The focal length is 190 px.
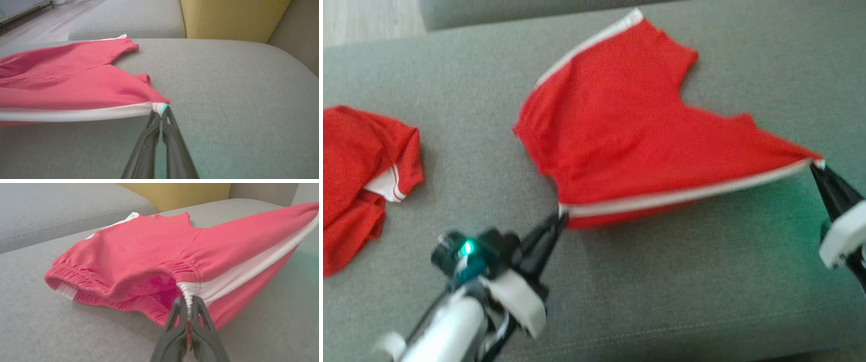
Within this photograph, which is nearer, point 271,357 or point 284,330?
point 271,357

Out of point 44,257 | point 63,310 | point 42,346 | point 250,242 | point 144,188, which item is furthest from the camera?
point 144,188

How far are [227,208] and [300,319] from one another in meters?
0.385

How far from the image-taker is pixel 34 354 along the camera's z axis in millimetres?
171

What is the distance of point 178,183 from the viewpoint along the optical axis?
0.634 m

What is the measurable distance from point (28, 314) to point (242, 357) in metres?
0.219

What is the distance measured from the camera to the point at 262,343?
173 mm

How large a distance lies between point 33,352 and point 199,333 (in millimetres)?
164

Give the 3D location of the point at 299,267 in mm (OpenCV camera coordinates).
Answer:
(225, -9, 274)

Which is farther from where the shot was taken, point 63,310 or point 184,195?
point 184,195

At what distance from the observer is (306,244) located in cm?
33.7

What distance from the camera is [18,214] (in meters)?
0.518

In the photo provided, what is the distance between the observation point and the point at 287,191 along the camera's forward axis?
0.734 m

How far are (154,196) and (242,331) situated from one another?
0.650 m

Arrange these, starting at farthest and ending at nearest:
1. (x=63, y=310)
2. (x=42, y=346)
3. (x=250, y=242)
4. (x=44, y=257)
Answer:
(x=44, y=257) > (x=63, y=310) > (x=42, y=346) > (x=250, y=242)

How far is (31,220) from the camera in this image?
50.8 centimetres

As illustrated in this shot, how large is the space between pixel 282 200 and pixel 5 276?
91.6cm

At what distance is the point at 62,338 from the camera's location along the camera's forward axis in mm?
183

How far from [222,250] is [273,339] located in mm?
118

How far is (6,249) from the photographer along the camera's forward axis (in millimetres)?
465

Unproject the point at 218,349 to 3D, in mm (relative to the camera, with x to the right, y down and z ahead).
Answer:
(22, 29, 67)

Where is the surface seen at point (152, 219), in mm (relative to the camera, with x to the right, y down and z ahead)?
(-12, -106, 396)
